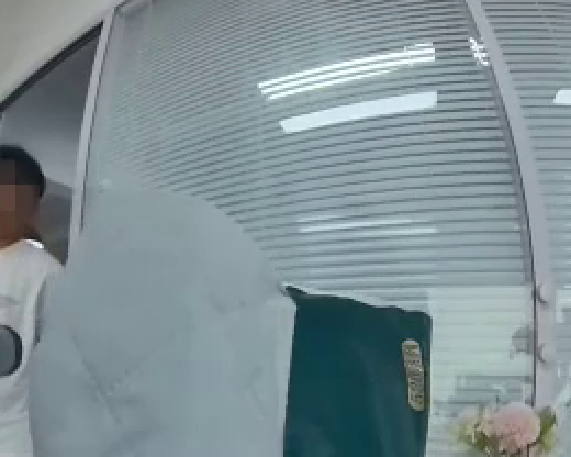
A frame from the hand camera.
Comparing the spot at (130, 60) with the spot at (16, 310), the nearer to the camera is the spot at (16, 310).
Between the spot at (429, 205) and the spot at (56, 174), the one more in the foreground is the spot at (429, 205).
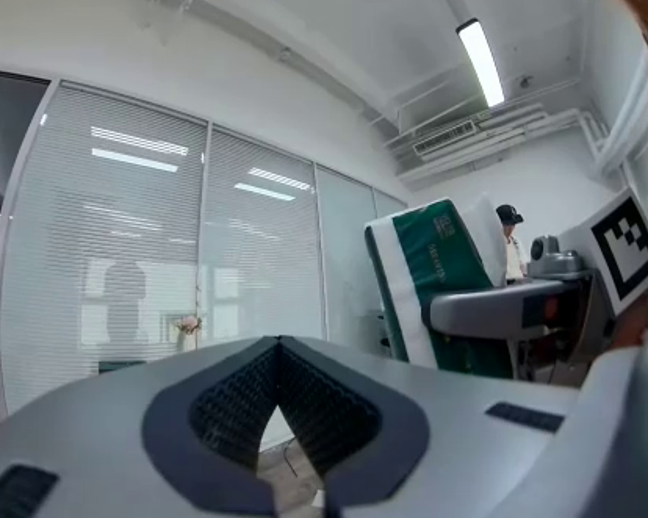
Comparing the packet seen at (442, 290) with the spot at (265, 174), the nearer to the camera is the packet seen at (442, 290).
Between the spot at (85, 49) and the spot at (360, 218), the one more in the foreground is the spot at (85, 49).
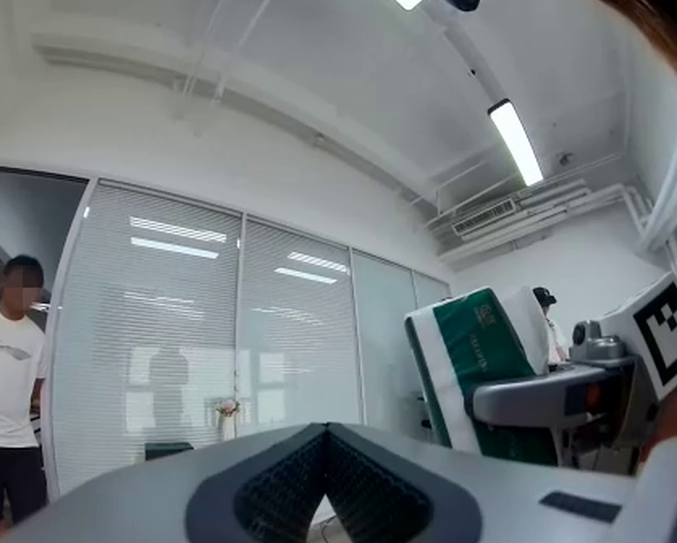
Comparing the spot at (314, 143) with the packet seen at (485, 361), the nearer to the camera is the packet seen at (485, 361).
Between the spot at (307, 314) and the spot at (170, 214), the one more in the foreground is the spot at (170, 214).
